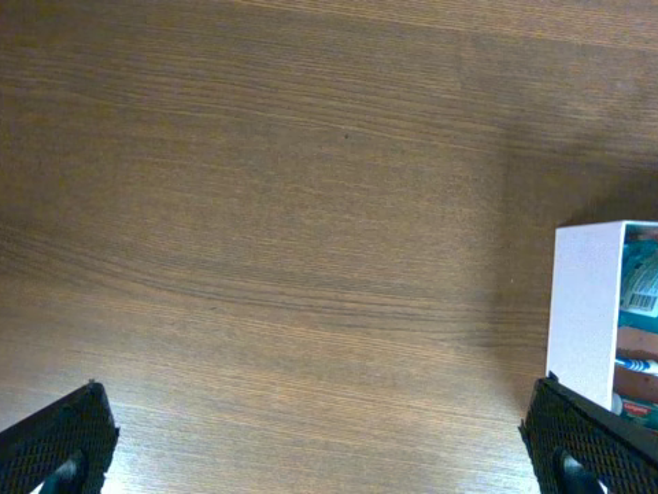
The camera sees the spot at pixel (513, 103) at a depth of 391 millimeters.
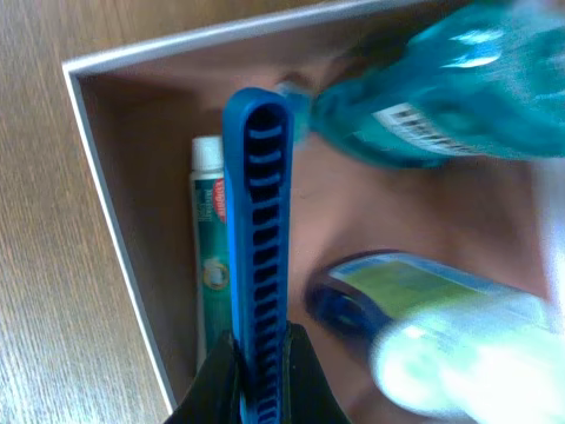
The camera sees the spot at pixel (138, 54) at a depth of 129 millimeters.
